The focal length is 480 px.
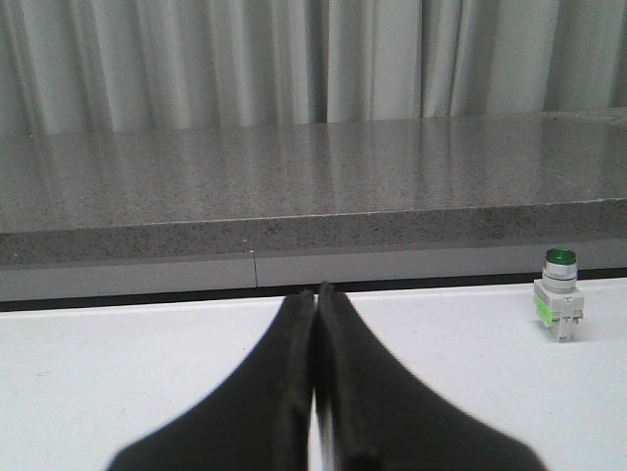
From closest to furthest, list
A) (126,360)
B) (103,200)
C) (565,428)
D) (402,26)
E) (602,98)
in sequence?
(565,428) < (126,360) < (103,200) < (402,26) < (602,98)

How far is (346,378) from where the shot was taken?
0.258 feet

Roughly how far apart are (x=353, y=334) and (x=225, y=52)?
104.7 cm

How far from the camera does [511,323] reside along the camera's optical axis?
1.568ft

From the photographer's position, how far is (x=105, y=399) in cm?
40.2

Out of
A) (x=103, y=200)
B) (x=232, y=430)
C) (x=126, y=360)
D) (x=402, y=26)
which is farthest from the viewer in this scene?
(x=402, y=26)

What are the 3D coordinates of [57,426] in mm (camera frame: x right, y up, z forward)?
(-200, -165, 376)

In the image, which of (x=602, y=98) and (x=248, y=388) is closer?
(x=248, y=388)

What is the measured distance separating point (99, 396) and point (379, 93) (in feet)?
2.82

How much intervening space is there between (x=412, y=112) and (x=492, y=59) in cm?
22.4

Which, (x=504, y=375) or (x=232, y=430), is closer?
(x=232, y=430)

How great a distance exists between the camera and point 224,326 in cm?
49.8

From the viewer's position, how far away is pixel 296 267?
545 mm

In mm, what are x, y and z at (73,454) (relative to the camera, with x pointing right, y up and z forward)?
(-173, -173, 348)

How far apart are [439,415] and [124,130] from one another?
3.836 feet

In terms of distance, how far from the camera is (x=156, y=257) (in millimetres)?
530

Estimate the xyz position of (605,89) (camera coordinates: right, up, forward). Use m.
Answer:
(0.665, 0.282, 1.105)

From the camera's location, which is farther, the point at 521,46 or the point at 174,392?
the point at 521,46

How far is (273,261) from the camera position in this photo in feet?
1.77

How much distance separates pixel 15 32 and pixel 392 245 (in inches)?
38.98

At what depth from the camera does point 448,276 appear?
1.806 ft

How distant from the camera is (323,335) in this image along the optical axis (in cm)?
10.5

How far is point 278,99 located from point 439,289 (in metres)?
0.69
